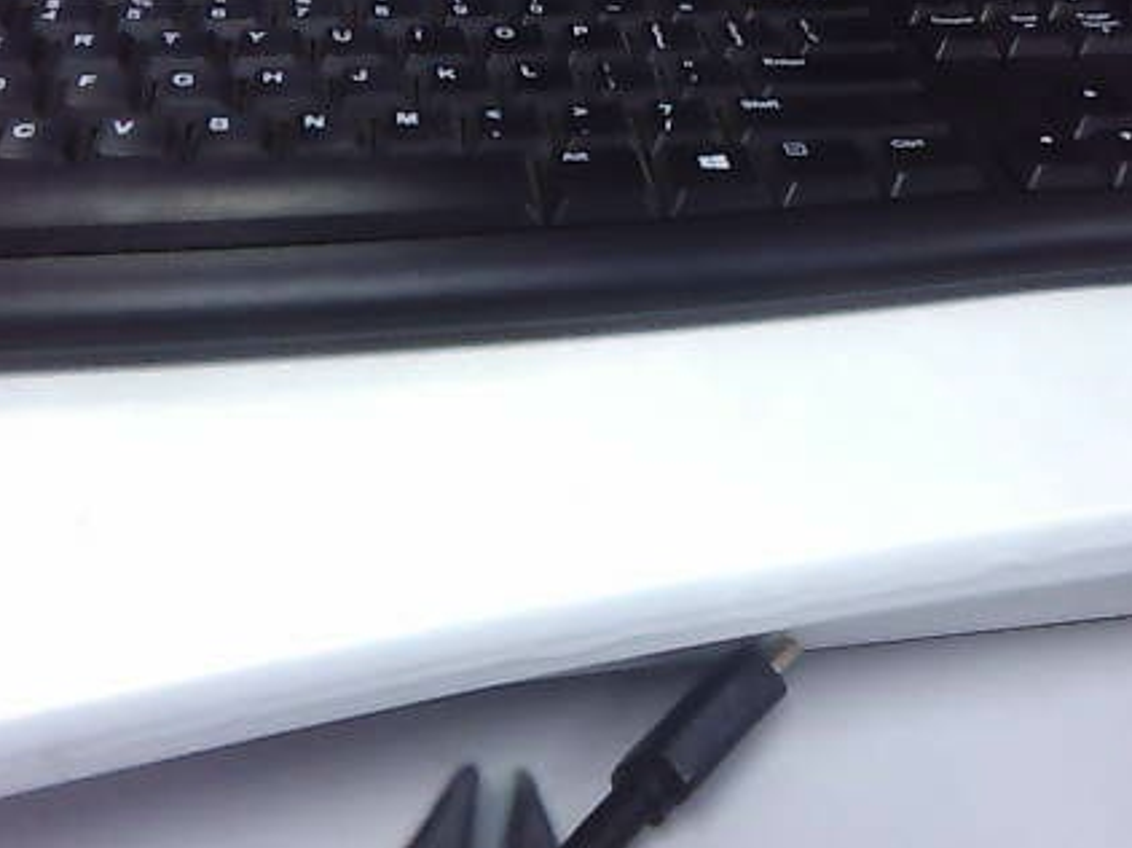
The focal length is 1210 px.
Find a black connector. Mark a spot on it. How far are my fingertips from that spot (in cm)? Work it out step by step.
Where the fingertips would meet: at (493, 781), depth: about 9.5 cm
Black connector: at (677, 758), depth: about 20.5 cm
Forward = object depth - fingertip depth = 20.5 - 9.5 = 11.0 cm
Right of the fingertips: about 2.0 cm
Down from the fingertips: about 4.0 cm
Distance = sqrt(forward^2 + right^2 + down^2) = sqrt(11.0^2 + 2.0^2 + 4.0^2) = 11.9 cm
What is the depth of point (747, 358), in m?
0.239
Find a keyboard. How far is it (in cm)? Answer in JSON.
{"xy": [234, 148], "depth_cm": 25.0}
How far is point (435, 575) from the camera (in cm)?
19.5
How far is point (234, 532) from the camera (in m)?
0.201
